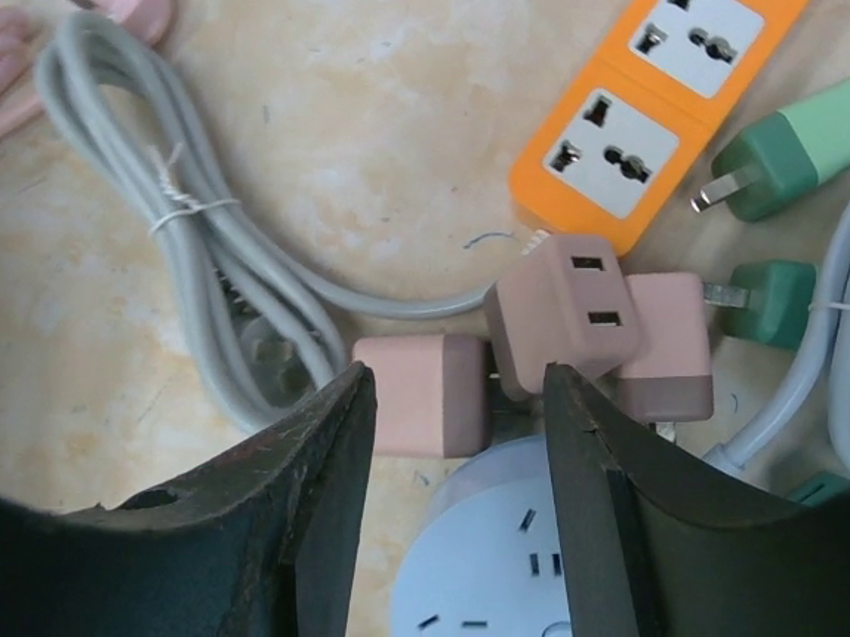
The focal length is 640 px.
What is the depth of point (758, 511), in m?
0.065
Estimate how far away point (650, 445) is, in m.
0.093
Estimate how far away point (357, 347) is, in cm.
22.0
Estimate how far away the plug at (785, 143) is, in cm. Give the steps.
True size ≈ 2.6 cm
Opposite edges: (769, 115), (812, 188)
Size in the image = √((812 − 769)² + (188 − 115)²) = 85 px
Depth = focal length × true size ÷ size in the image = 640 × 2.6 ÷ 85 = 19.6 cm
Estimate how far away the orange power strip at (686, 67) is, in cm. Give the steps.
True size ≈ 4.8 cm
Opposite edges: (619, 19), (736, 103)
Size in the image = √((736 − 619)² + (103 − 19)²) = 144 px
Depth = focal length × true size ÷ size in the image = 640 × 4.8 ÷ 144 = 21.3 cm
